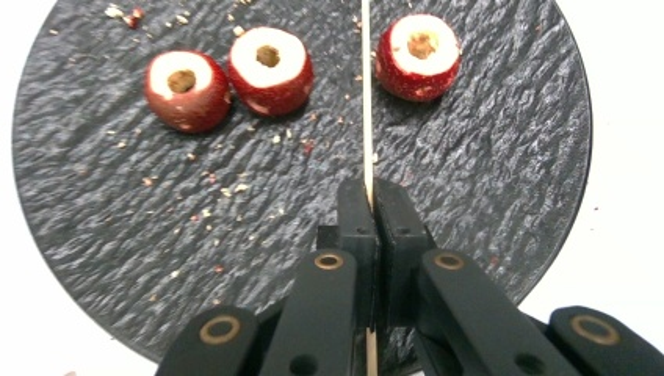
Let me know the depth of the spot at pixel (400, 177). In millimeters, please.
128 millimeters.
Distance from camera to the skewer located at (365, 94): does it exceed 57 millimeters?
Yes.
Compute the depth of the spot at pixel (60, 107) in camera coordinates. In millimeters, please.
125 millimeters.
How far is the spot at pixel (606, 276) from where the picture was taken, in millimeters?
127 millimeters.
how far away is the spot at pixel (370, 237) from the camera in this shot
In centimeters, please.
7.8 centimeters.
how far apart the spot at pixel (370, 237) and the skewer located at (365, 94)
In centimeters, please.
7.6 centimeters.
